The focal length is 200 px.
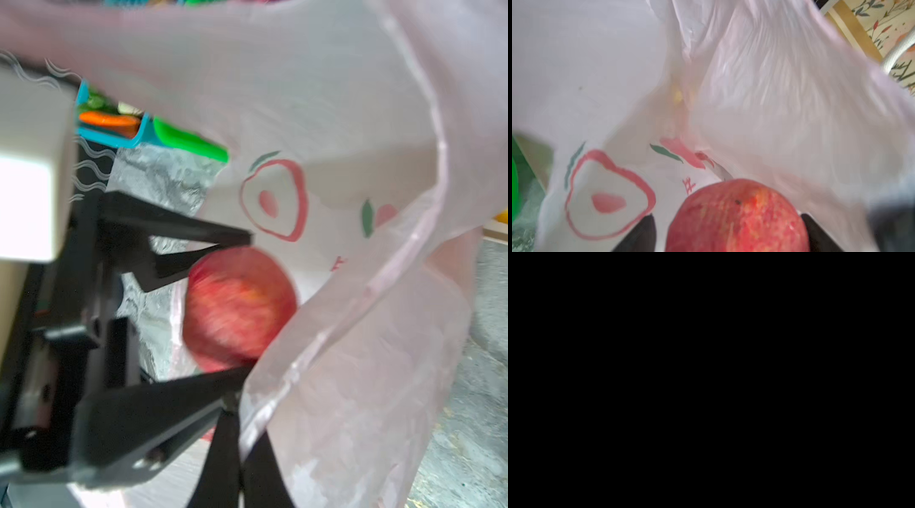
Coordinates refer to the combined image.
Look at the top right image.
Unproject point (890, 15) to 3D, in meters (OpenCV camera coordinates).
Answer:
(0.251, -0.147, 0.260)

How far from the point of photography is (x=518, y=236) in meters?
0.279

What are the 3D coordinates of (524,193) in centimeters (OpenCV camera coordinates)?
(-24.5, 8.1, 29.2)

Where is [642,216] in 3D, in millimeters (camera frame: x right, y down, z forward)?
(-77, 91, 237)

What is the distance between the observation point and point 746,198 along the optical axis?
7.5 centimetres

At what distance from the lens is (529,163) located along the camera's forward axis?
0.971 ft

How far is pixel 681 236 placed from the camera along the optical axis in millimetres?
73

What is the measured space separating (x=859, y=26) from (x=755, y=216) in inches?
14.04

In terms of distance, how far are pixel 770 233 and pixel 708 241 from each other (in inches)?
0.81

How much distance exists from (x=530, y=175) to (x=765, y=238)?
34.9cm

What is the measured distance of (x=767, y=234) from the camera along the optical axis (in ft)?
0.223

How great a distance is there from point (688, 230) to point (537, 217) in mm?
317

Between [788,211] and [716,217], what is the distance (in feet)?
0.092

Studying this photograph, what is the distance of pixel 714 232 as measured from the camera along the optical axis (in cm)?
6.7

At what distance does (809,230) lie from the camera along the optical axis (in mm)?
81

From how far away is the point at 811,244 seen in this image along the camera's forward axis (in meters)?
0.079

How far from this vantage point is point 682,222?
0.249 ft

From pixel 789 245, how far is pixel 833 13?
0.368 m
